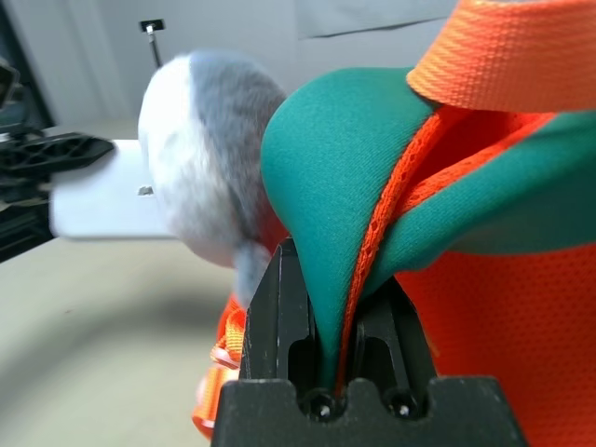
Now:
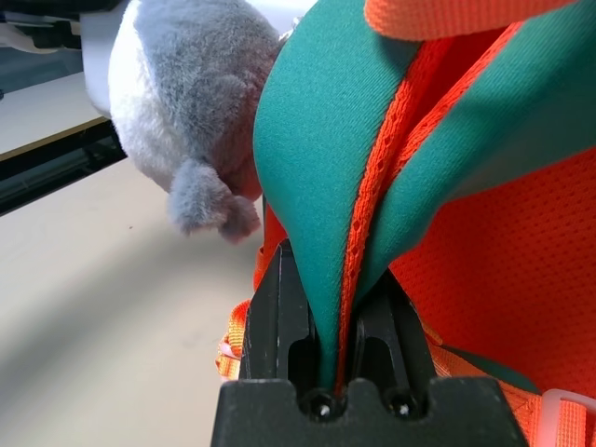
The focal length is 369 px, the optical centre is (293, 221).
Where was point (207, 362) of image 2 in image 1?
out of view
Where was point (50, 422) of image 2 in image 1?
out of view
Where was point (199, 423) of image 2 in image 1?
out of view
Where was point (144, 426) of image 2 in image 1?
out of view
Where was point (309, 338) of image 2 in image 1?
on the gripper
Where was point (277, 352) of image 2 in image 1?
on the gripper
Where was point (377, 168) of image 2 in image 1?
moved
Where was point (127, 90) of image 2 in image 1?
moved
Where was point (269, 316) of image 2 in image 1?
on the gripper
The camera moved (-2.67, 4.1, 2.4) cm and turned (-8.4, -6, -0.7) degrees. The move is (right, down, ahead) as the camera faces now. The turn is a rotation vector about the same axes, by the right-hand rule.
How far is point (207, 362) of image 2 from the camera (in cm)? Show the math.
In image 1: out of view, so can't triangulate
Depth by eye ≈ 28.6 cm
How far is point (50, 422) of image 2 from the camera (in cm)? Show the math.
In image 1: out of view, so can't triangulate
Depth by eye ≈ 26.2 cm
